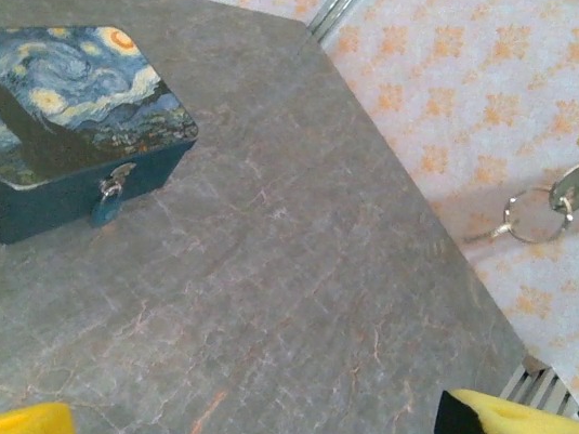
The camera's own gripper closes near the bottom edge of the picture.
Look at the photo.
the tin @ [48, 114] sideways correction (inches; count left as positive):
+6
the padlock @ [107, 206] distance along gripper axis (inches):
10
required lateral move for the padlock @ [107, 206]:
left
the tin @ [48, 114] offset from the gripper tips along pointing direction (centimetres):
23
